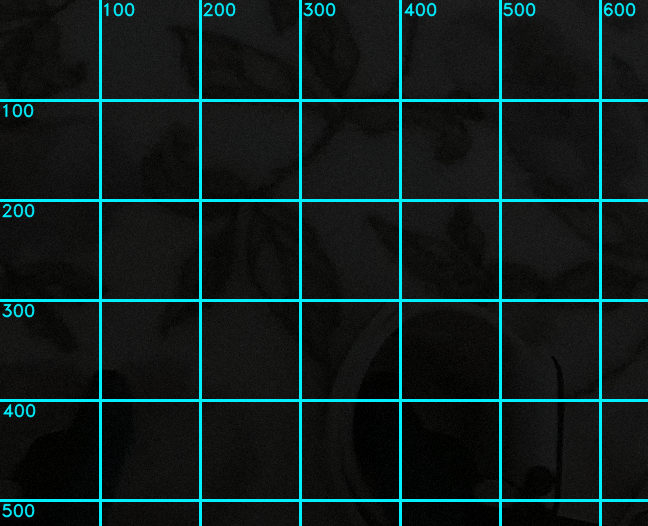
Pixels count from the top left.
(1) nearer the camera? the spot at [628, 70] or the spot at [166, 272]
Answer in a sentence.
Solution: Comparing how far the spot at [628, 70] and the spot at [166, 272] are from the camera, the nearer is the spot at [166, 272].
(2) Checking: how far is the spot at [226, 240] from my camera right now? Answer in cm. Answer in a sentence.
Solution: The spot at [226, 240] has a depth from the camera of 13.5 cm.
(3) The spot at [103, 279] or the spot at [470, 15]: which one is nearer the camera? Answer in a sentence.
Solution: Measured from the camera, the closer of the spot at [103, 279] and the spot at [470, 15] is the spot at [103, 279].
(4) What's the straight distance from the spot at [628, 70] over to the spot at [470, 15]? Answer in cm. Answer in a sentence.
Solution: The estimated distance from the spot at [470, 15] to the spot at [628, 70] is 6.4 cm.
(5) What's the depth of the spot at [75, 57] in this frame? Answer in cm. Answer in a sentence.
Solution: As far as I can tell, the spot at [75, 57] is 14.9 cm from the camera.
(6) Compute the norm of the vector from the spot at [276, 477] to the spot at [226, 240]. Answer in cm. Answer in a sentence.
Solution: distance from the spot at [276, 477] to the spot at [226, 240] is roughly 5.6 cm
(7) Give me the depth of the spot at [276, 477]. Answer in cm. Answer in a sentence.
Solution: The depth of the spot at [276, 477] is 11.9 cm.
